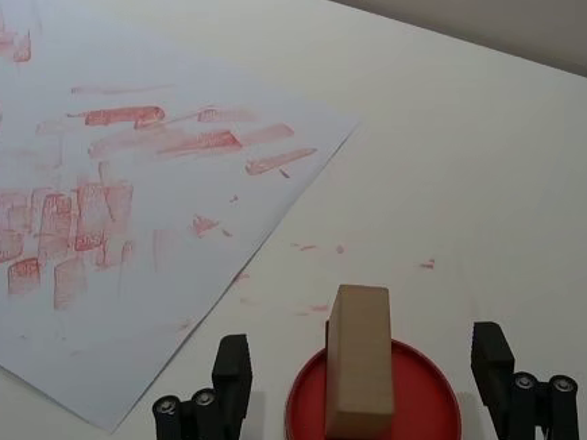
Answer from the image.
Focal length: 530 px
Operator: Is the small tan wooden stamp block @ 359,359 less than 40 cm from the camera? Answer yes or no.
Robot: yes
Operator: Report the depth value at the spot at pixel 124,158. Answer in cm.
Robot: 29.2 cm
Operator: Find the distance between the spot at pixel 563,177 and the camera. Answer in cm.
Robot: 30.4 cm
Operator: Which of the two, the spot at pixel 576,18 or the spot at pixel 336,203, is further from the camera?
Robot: the spot at pixel 576,18
